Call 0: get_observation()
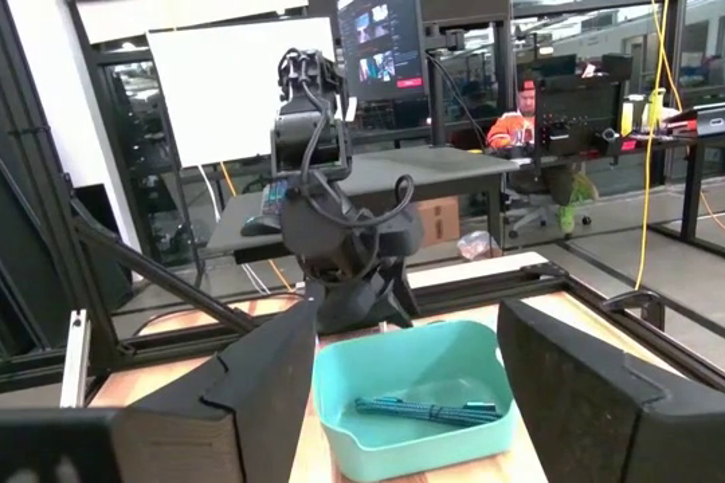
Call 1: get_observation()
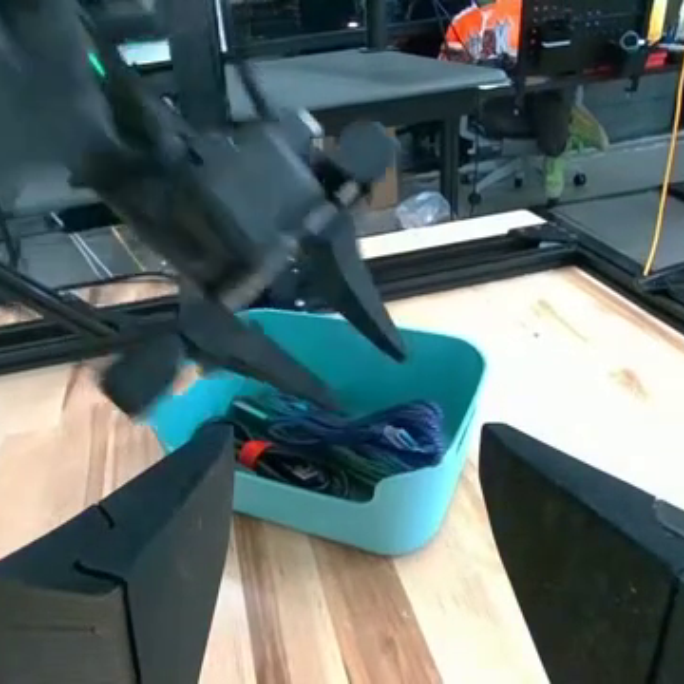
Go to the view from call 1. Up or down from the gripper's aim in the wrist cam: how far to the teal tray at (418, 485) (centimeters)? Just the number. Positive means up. -12.6
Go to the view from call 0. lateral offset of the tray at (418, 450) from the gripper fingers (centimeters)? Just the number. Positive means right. 3.0
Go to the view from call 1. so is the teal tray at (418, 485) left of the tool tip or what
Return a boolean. False
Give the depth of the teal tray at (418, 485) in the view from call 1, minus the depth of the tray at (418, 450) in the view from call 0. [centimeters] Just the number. -6.3
